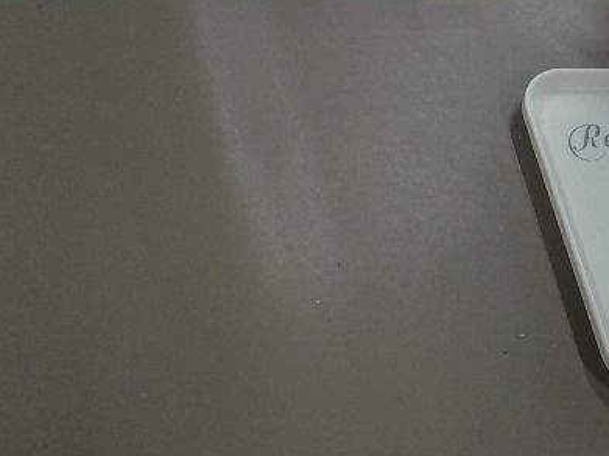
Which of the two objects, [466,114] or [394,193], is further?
[466,114]

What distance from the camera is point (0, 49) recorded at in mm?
415

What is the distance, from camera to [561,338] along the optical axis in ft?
1.22

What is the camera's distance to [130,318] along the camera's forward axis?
347 millimetres

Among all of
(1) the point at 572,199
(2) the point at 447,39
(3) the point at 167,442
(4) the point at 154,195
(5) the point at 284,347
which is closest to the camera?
(3) the point at 167,442

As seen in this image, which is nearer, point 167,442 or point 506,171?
point 167,442

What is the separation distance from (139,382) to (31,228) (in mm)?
95

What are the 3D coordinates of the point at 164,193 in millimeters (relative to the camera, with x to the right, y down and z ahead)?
(-72, -17, 383)

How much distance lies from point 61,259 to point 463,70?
264mm

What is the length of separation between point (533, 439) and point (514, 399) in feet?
0.07

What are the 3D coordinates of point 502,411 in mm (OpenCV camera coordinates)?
(98, 91, 347)

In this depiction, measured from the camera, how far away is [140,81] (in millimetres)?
417

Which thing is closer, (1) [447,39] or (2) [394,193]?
(2) [394,193]

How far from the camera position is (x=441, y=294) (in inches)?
14.78

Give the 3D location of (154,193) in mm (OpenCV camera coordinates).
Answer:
(-76, -17, 383)

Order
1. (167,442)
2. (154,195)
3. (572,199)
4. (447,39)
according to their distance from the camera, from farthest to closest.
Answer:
(447,39) > (572,199) > (154,195) > (167,442)

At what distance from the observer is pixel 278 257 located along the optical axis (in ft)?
1.23

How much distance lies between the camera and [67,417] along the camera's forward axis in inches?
12.64

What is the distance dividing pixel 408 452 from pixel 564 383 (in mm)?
93

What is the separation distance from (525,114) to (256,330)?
0.21 metres

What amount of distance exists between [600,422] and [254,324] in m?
0.18

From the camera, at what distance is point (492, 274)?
0.39 meters

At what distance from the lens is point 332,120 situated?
423 mm
